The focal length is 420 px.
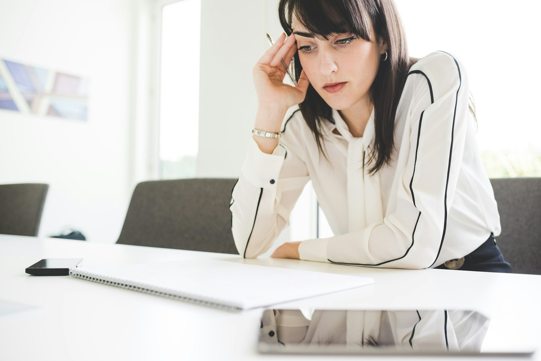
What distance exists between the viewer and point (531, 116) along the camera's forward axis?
2.42m

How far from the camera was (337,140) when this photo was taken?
1160mm

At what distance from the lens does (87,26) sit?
13.2 ft

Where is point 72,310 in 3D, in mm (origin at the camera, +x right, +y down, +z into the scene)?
(-204, 134, 433)

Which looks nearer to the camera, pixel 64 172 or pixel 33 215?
pixel 33 215

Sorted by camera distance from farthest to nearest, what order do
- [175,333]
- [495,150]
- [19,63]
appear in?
[19,63], [495,150], [175,333]

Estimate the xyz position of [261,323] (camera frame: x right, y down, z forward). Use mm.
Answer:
(-8, 127, 372)

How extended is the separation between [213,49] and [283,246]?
304 cm

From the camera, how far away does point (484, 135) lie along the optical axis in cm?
256

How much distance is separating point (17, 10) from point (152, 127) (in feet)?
5.22

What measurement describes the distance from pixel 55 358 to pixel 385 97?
2.99ft

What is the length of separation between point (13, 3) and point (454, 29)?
3.43m

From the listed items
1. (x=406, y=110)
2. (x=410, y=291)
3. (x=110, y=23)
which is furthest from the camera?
(x=110, y=23)

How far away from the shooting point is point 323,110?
1.22 metres

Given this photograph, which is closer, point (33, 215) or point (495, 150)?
point (33, 215)

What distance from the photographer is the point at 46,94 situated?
3684mm

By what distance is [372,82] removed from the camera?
1.10 m

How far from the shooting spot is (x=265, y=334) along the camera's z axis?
1.12ft

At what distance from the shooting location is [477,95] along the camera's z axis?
257cm

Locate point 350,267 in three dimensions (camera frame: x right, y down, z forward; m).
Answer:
(0.16, 0.17, 0.81)

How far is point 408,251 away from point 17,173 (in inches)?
140

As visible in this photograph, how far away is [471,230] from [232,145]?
107 inches

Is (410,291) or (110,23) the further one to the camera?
(110,23)
